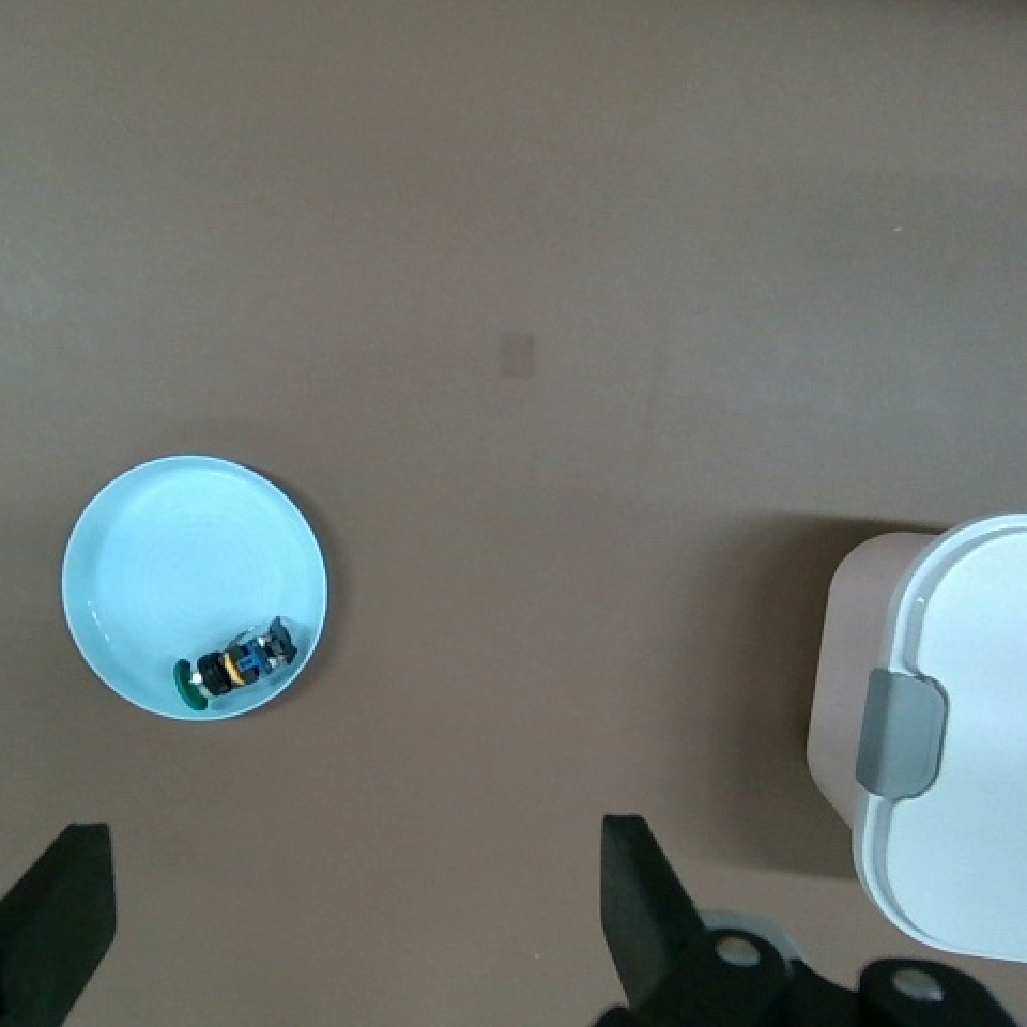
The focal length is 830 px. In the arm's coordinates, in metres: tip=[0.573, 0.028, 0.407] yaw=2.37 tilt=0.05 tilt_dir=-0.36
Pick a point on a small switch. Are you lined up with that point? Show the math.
Small switch: pixel (234, 666)
Spot straight below the gripper: (429, 547)
Error right in the picture ≈ -0.130 m
Error up in the picture ≈ -0.075 m
Picture right, in the arm's axes = (cos(yaw), sin(yaw)) = (cos(2.37), sin(2.37)) = (-0.717, 0.697)
Picture up, in the arm's axes = (-sin(yaw), cos(yaw)) = (-0.697, -0.717)
Move = error right · picture right + error up · picture up = -0.130 · (-0.717, 0.697) + (-0.075) · (-0.697, -0.717) = (0.145, -0.037) m
Goal = tip + move = (0.573, 0.028) + (0.145, -0.037) = (0.718, -0.009) m
Length of the move = √(0.145² + (-0.037)²) = 0.150 m
Lined up (within 0.02 m)? 0.150 ≥ 0.02, so no
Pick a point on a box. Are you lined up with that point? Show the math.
Box: pixel (987, 728)
Spot straight below the gripper: (429, 547)
Error right in the picture ≈ 0.289 m
Error up in the picture ≈ -0.075 m
Picture right, in the arm's axes = (cos(yaw), sin(yaw)) = (cos(2.37), sin(2.37)) = (-0.717, 0.697)
Picture up, in the arm's axes = (-sin(yaw), cos(yaw)) = (-0.697, -0.717)
Move = error right · picture right + error up · picture up = 0.289 · (-0.717, 0.697) + (-0.075) · (-0.697, -0.717) = (-0.155, 0.255) m
Goal = tip + move = (0.573, 0.028) + (-0.155, 0.255) = (0.418, 0.283) m
Length of the move = √((-0.155)² + 0.255²) = 0.298 m
Lined up (within 0.02 m)? 0.298 ≥ 0.02, so no
